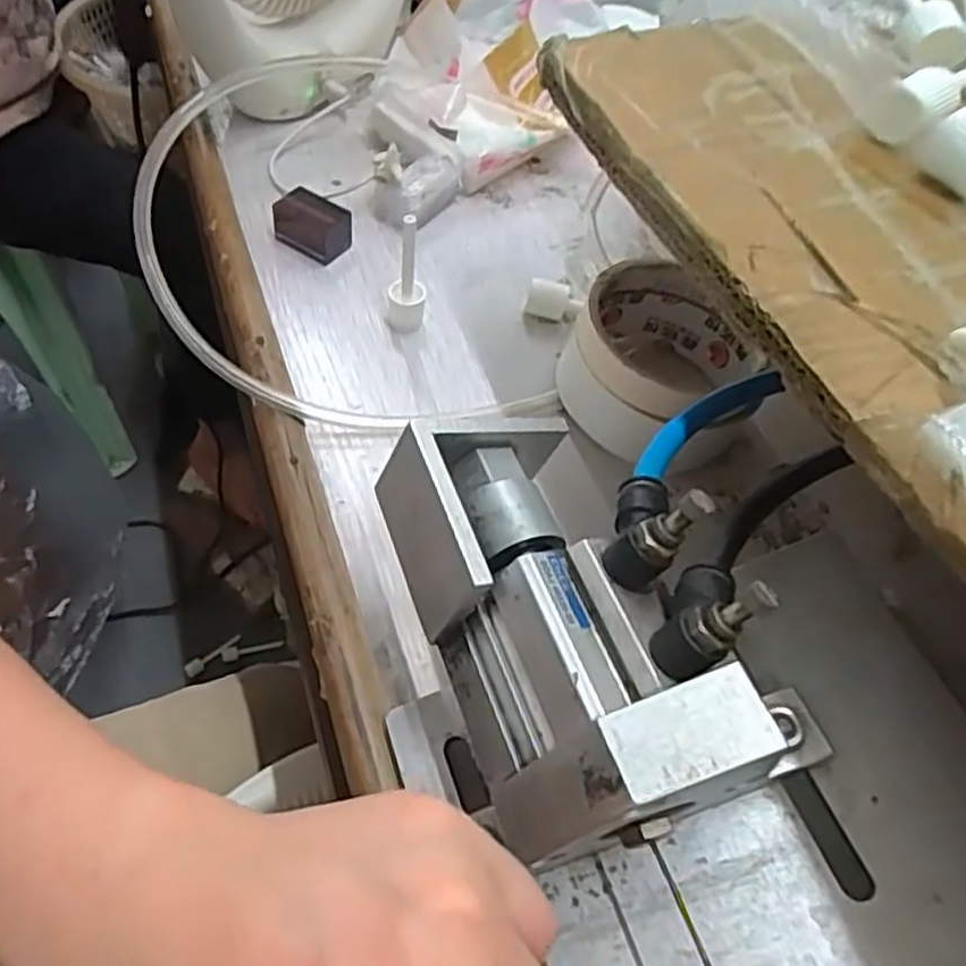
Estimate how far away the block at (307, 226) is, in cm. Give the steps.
Opposite edges: (273, 203), (351, 247)
True span ≈ 5.0 cm
Apparent span = sqrt((351 - 273)^2 + (247 - 203)^2) = 90 px
Focal length ≈ 780 px
Distance = focal length * true span / apparent span = 780 * 5.0 / 90 = 43.3 cm
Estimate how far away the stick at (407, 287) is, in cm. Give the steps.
Opposite edges: (406, 214), (405, 333)
True span ≈ 5.8 cm
Apparent span = sqrt((406 - 405)^2 + (333 - 214)^2) = 119 px
Distance = focal length * true span / apparent span = 780 * 5.8 / 119 = 38.0 cm
